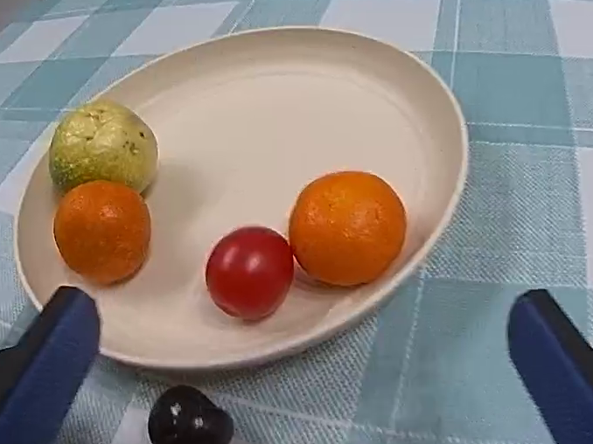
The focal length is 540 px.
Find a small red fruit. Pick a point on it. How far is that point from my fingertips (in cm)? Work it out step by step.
Where the fingertips would meet: pixel (310, 301), depth: about 12.9 cm
Small red fruit: pixel (248, 271), depth: about 16.6 cm
Ahead = object depth - fingertip depth = 16.6 - 12.9 = 3.7 cm
Right of the fingertips: about -1.9 cm
Down from the fingertips: about 0.1 cm
Total distance = sqrt(ahead^2 + right^2 + down^2) = sqrt(3.7^2 + (-1.9)^2 + 0.1^2) = 4.2 cm
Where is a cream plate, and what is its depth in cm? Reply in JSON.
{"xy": [279, 89], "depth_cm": 27.6}
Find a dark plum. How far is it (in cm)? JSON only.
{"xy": [189, 426], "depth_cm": 13.7}
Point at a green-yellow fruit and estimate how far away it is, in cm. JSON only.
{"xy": [102, 146], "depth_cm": 20.9}
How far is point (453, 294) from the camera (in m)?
0.18
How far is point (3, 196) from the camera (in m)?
0.27
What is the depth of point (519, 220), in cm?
19.6
